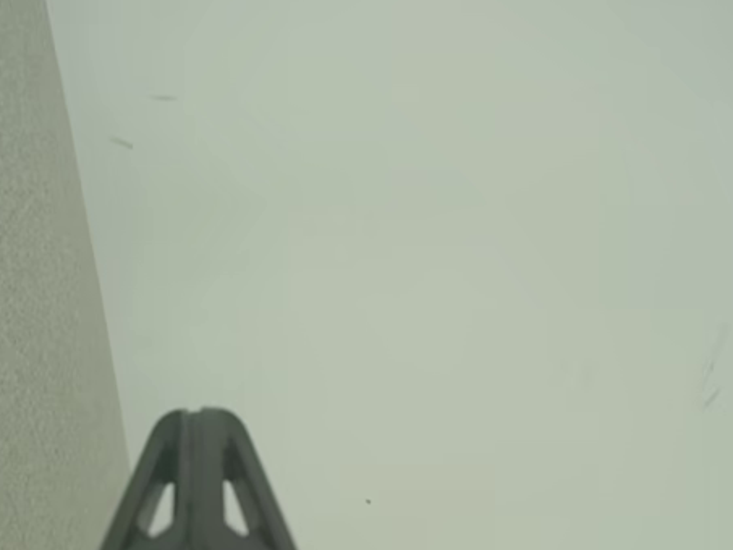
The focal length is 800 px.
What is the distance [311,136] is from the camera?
0.588 meters

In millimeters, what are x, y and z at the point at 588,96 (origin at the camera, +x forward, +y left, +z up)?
(594, -146, 120)

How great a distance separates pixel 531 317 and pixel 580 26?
224 millimetres

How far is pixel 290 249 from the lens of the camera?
62.8 centimetres

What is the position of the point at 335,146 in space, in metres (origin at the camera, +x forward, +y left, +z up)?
(0.593, 0.024, 0.093)

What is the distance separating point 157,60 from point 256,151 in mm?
96

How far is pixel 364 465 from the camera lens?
737mm

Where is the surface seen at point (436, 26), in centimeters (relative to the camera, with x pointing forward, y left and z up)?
(55.9, -4.3, 16.4)

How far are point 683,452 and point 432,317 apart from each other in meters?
0.265

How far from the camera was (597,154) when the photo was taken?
2.023 feet

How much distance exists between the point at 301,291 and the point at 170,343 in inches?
4.81

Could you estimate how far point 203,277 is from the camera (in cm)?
63.1

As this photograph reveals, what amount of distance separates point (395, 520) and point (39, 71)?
0.558 metres

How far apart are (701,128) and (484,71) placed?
157 millimetres

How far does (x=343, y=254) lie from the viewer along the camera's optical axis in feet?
2.079

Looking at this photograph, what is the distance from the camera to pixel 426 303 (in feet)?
2.172

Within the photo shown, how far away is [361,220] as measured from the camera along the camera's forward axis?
622 millimetres

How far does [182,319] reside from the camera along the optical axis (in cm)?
64.7
